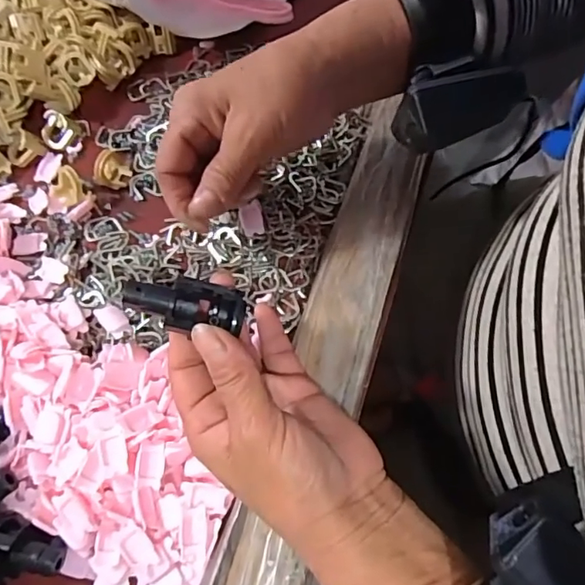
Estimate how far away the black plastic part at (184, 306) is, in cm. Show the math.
Opposite edges: (121, 293), (246, 315)
Actual span ≈ 5.8 cm
Span in the image = √((246 − 121)² + (315 − 293)²) = 127 px
Focal length ≈ 520 px
Distance from the camera = focal length × actual span / span in the image = 520 × 5.8 / 127 = 23.7 cm
